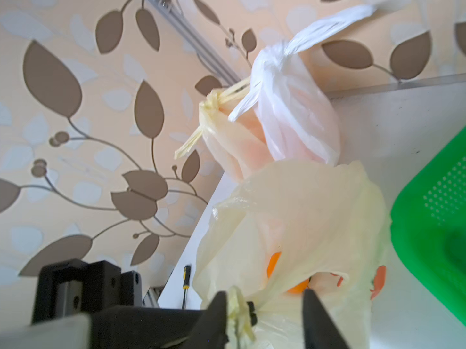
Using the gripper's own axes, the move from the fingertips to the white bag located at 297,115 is 5.7 cm to the right, 1.6 cm up and 32.4 cm forward.
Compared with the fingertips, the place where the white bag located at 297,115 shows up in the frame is higher.
